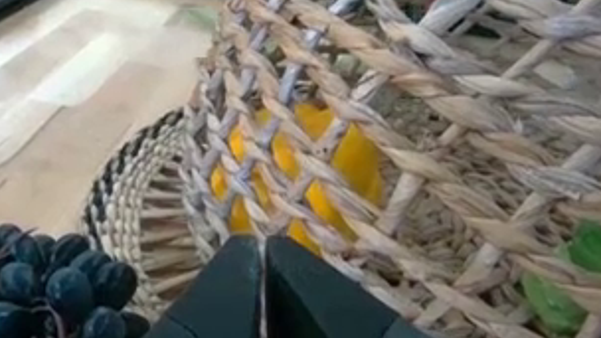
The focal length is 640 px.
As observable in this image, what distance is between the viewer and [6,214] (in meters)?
0.219

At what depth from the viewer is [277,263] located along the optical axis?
0.092 m

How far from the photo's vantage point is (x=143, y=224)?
221 millimetres

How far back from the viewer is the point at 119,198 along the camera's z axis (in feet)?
0.738

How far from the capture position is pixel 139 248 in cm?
20.8

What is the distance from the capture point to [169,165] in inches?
9.44

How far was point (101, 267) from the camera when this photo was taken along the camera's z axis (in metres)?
0.176

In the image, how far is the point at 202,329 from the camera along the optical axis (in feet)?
0.229
